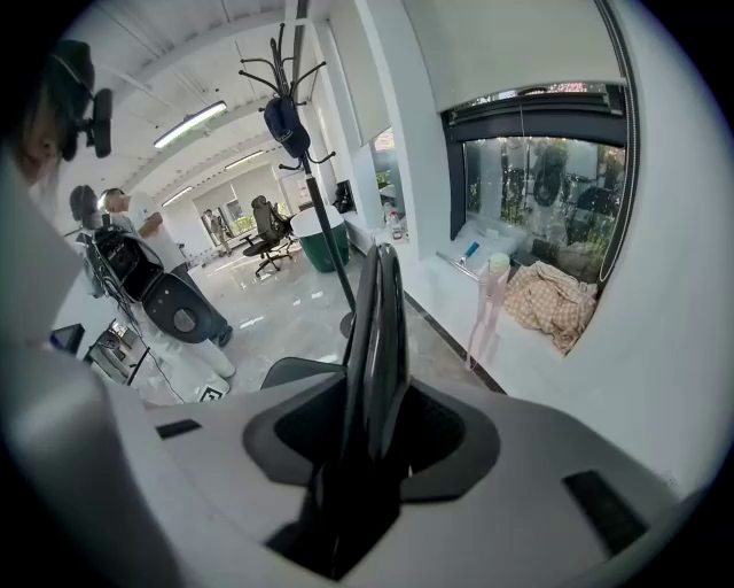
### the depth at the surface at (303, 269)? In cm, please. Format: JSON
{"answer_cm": 232.4}

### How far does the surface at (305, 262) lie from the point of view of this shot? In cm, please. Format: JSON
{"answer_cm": 249.6}

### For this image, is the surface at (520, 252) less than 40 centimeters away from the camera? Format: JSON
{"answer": false}

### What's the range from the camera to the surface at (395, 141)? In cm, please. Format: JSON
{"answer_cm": 64.1}

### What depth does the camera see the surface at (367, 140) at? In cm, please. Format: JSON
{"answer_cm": 110.9}

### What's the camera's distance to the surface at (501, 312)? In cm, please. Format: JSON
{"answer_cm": 54.2}

